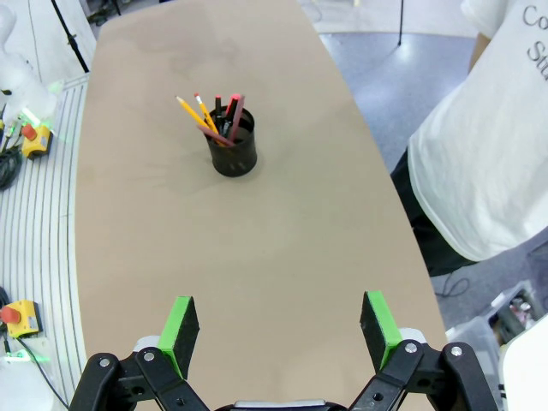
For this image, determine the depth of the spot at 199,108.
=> Roughly 60.7 cm from the viewpoint.
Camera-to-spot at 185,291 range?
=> It's 47.2 cm away.
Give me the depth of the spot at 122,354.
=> It's about 42.8 cm away.
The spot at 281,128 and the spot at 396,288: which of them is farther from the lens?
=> The spot at 281,128, I'd say.
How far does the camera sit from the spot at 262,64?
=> The depth is 65.8 cm.
